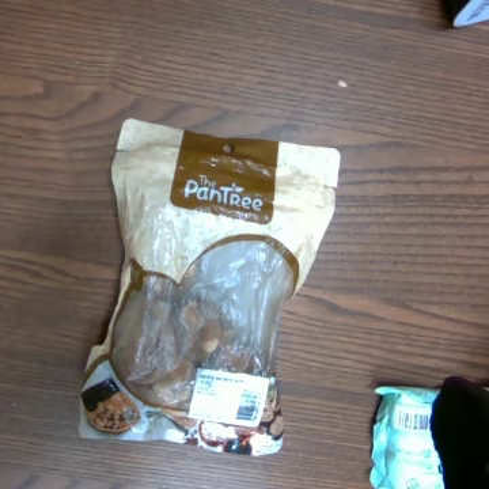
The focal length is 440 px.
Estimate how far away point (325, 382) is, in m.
0.34
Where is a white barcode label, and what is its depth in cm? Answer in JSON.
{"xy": [410, 420], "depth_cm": 31.6}
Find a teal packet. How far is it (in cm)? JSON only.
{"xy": [405, 457], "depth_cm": 31.4}
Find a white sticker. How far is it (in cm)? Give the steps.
Pixel: (230, 393)
Opposite edges: (193, 393), (264, 402)
Size in the image = √((264 − 193)² + (402 − 393)²) = 72 px
Real size ≈ 4.9 cm
Distance from the camera = focal length × real size / size in the image = 440 × 4.9 / 72 = 29.9 cm
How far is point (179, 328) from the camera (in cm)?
29.5
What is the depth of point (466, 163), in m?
0.34
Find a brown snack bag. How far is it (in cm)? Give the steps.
Pixel: (227, 198)
Opposite edges: (188, 442), (229, 138)
Size in the image = √((229 − 188)² + (442 − 138)²) = 307 px
Real size ≈ 21.6 cm
Distance from the camera = focal length × real size / size in the image = 440 × 21.6 / 307 = 31.0 cm
